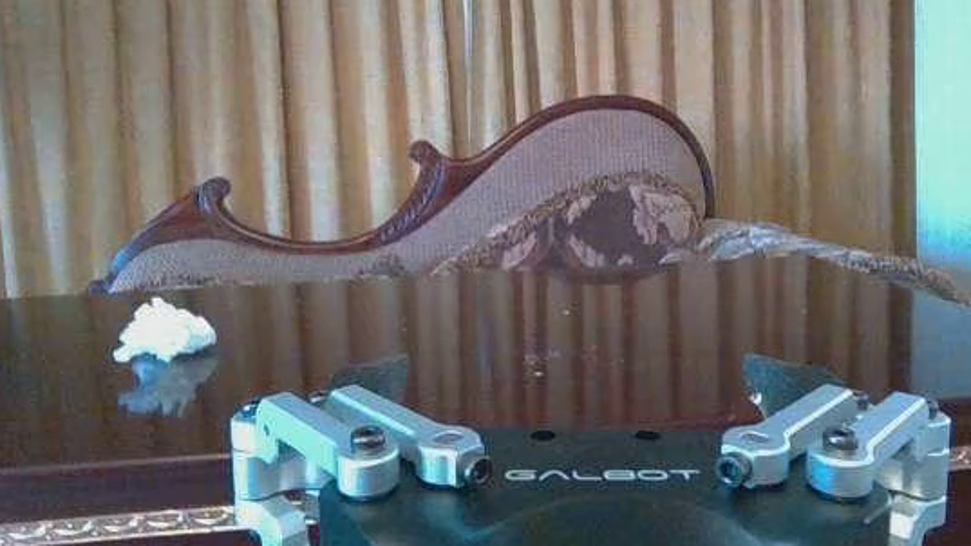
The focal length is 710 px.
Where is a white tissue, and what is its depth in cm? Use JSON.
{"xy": [163, 331], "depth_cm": 49.4}
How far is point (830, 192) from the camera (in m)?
2.63
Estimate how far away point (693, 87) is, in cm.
254.3
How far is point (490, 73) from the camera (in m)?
2.44
